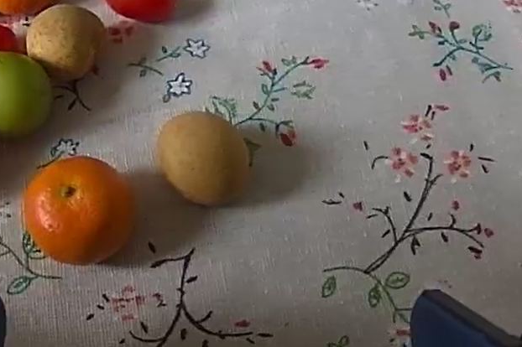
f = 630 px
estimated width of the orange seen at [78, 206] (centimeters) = 3.3
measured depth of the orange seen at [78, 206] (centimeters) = 17.6
